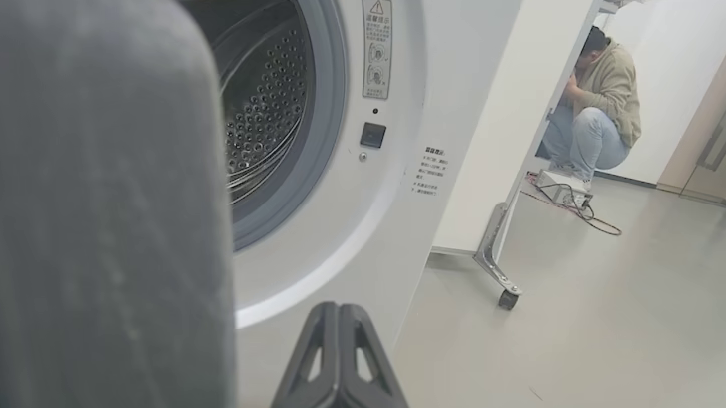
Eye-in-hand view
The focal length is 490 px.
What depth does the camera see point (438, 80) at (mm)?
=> About 394 millimeters.
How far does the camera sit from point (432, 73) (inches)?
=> Its depth is about 15.3 inches.
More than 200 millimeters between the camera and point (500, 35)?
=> Yes
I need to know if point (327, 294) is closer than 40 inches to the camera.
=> Yes
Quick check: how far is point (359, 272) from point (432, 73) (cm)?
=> About 18.3 centimeters apart.
